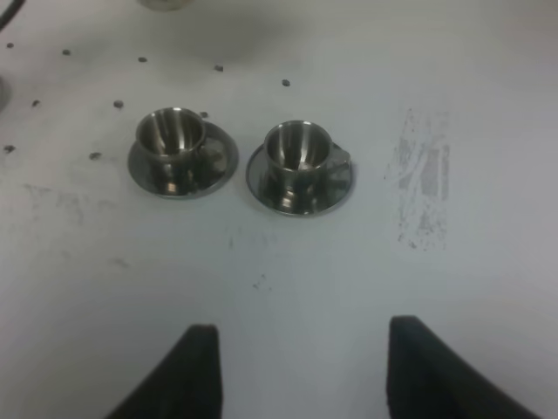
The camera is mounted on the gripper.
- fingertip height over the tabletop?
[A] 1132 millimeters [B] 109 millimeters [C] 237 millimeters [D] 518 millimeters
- C
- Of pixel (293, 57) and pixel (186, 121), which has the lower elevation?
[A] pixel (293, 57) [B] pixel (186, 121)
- A
